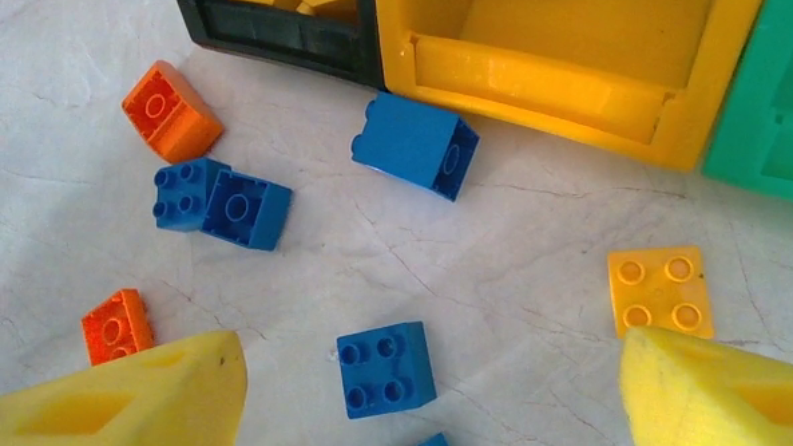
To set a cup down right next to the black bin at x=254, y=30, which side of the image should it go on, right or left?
left
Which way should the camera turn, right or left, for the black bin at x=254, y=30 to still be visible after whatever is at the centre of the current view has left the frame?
left
